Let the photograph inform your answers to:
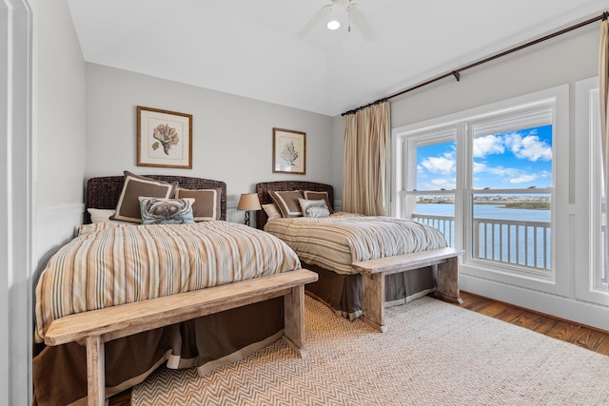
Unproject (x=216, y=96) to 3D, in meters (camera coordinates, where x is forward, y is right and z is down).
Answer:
(3.54, -1.18, -1.43)

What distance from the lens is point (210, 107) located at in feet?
11.5

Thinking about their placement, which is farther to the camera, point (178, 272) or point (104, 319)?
point (178, 272)

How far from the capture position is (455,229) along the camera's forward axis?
3.04m

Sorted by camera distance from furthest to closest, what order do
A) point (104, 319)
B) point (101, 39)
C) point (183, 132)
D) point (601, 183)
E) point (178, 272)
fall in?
point (183, 132) > point (101, 39) > point (601, 183) > point (178, 272) > point (104, 319)

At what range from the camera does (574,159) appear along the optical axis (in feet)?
7.04

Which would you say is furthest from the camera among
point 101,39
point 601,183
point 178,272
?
point 101,39

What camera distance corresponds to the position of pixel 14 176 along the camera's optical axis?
1.09 m

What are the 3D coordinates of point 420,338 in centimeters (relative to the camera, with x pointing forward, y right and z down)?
(188, 82, 96)

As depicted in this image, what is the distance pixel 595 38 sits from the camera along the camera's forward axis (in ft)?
6.65

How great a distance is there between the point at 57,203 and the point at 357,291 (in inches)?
88.0

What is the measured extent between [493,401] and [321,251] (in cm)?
143

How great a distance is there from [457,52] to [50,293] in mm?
3688

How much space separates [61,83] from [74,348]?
68.0 inches

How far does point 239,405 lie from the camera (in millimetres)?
1268

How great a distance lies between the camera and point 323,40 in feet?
11.1

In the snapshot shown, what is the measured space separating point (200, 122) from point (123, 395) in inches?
116

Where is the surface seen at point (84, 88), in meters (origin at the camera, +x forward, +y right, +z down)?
(2.72, -2.27, -1.18)

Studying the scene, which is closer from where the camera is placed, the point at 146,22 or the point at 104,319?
the point at 104,319

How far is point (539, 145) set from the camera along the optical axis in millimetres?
2494

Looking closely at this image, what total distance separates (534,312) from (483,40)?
2566mm

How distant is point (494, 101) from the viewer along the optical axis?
2.62 metres
